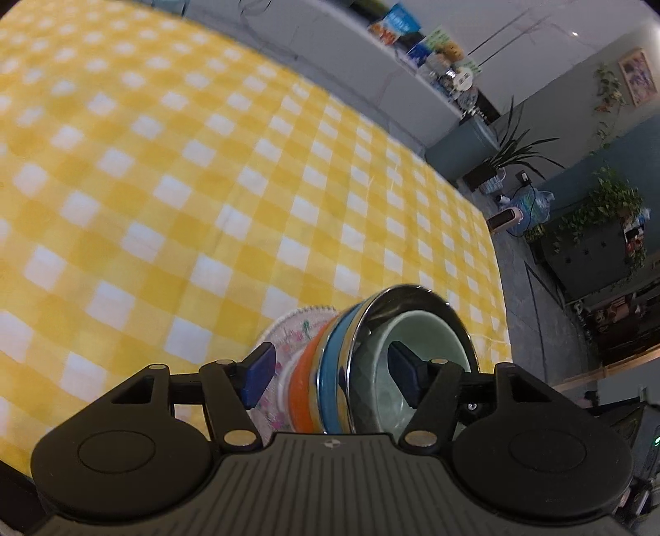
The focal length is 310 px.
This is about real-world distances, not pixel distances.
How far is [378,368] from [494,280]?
49.8cm

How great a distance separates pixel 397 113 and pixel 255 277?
1585 millimetres

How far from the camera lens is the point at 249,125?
1.017 feet

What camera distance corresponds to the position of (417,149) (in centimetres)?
157.0

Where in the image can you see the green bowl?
(417, 351)

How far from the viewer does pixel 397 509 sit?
0.041m

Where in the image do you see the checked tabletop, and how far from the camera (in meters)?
(164, 185), 0.225 meters

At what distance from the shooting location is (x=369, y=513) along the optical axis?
1.59 inches

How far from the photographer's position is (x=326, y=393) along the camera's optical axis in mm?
137

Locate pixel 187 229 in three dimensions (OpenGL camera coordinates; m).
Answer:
(-0.115, 0.037, -0.226)

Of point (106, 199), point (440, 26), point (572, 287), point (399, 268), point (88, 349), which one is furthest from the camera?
point (572, 287)

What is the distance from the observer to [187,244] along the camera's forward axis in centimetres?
22.1

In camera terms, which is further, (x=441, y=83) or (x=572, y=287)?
(x=572, y=287)

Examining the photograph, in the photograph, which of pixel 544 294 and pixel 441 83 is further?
pixel 544 294

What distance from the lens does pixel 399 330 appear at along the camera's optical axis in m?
0.167

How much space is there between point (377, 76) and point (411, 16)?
43.8 centimetres

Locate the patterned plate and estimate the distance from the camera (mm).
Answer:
(288,342), 229 mm

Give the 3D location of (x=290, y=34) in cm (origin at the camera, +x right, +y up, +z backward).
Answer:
(-19.7, 117.8, -115.6)

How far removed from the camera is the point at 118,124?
21.1 cm

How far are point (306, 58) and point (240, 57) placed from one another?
47.25 inches
